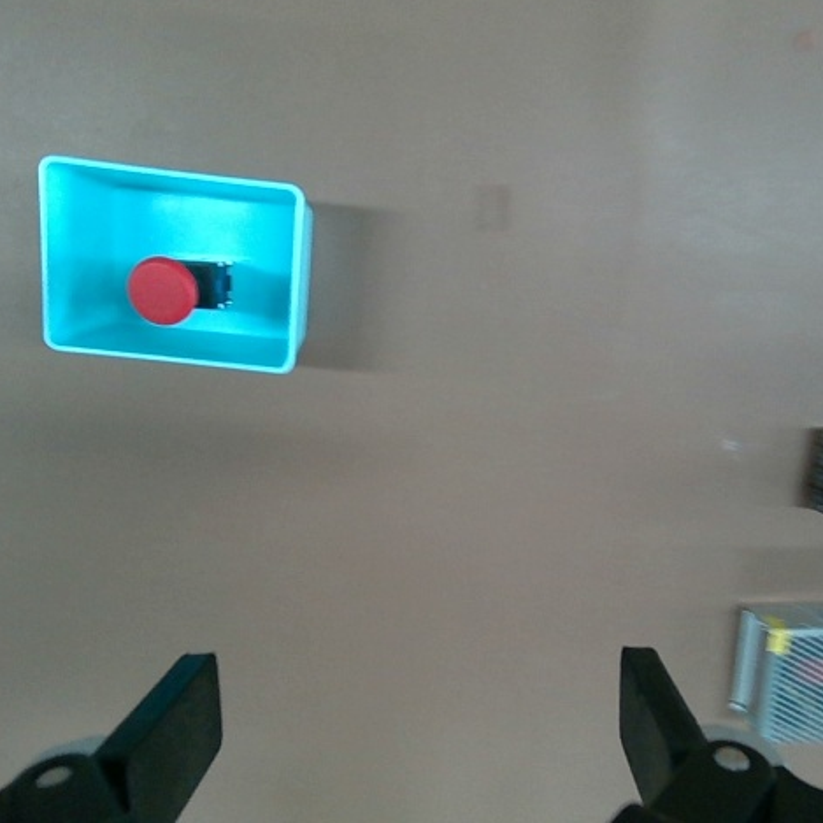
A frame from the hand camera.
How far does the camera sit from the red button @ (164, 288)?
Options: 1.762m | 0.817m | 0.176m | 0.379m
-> 0.379m
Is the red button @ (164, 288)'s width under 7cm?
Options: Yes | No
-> Yes
